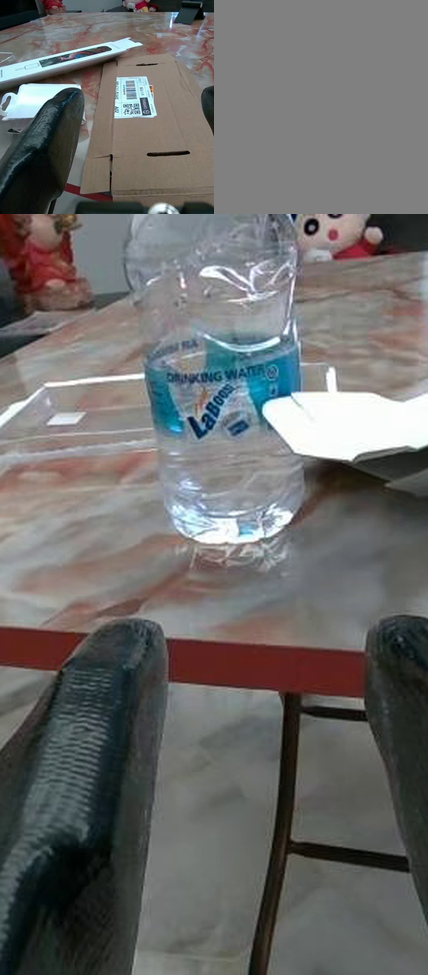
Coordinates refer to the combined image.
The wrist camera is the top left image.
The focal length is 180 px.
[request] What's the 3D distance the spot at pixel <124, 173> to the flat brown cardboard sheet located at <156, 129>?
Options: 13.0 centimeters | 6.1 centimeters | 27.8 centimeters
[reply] 6.1 centimeters
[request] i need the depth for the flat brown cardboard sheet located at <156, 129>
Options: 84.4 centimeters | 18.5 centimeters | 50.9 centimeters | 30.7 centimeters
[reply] 18.5 centimeters
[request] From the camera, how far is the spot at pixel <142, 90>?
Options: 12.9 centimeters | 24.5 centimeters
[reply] 24.5 centimeters
